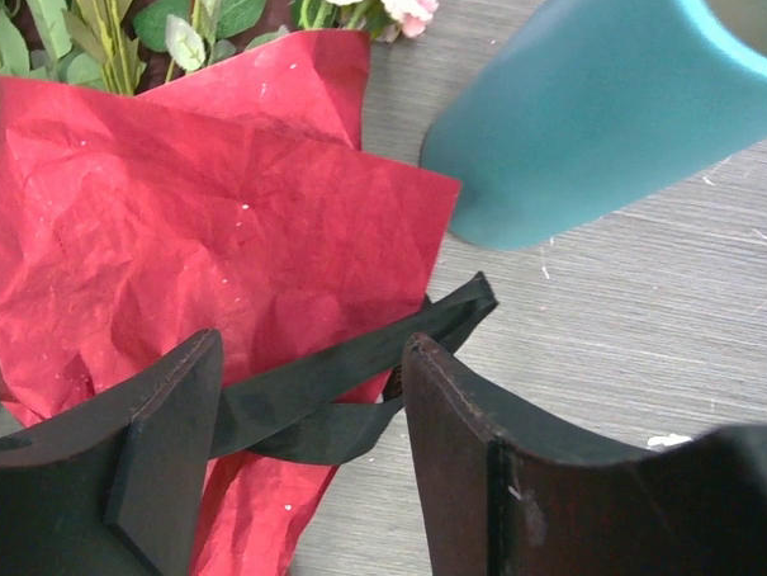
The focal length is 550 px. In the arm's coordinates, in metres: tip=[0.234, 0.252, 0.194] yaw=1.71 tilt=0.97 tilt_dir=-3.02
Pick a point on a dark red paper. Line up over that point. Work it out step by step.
Dark red paper: pixel (166, 213)
Going straight down, the gripper lands at: (305, 339)
Gap right in the picture: about -0.065 m
Gap up in the picture: about 0.058 m
Picture right, in the arm's axes = (cos(yaw), sin(yaw)) = (cos(1.71), sin(1.71)) = (-0.139, 0.990)
Picture up, in the arm's axes = (-sin(yaw), cos(yaw)) = (-0.990, -0.139)
Move = gap right * picture right + gap up * picture up = -0.065 * (-0.139, 0.990) + 0.058 * (-0.990, -0.139) = (-0.048, -0.072) m
Target = tip + move = (0.234, 0.252) + (-0.048, -0.072) = (0.186, 0.180) m
Length of the move = sqrt((-0.048)^2 + (-0.072)^2) = 0.087 m
Lined up before the move (within 0.02 m)? 0.087 >= 0.02, so no
